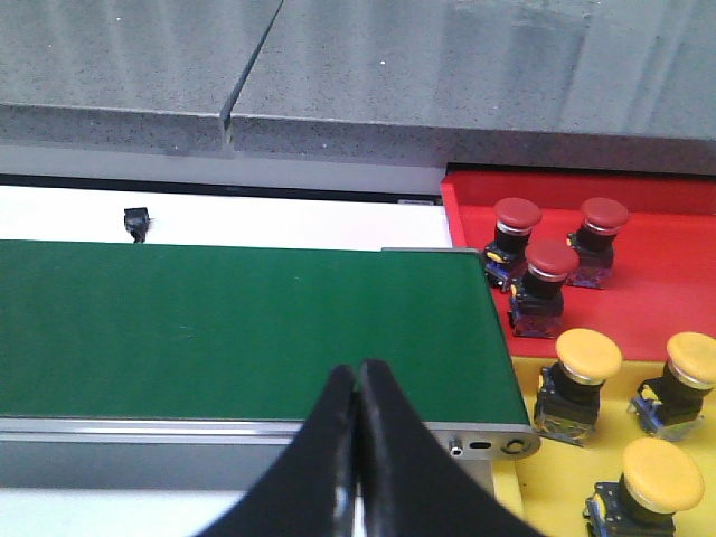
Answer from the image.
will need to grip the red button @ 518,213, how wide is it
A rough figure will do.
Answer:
Approximately 4 cm.
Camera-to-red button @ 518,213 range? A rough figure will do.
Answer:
Approximately 45 cm.
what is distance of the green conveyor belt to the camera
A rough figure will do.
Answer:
Approximately 34 cm.
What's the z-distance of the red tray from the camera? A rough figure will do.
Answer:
Approximately 49 cm.
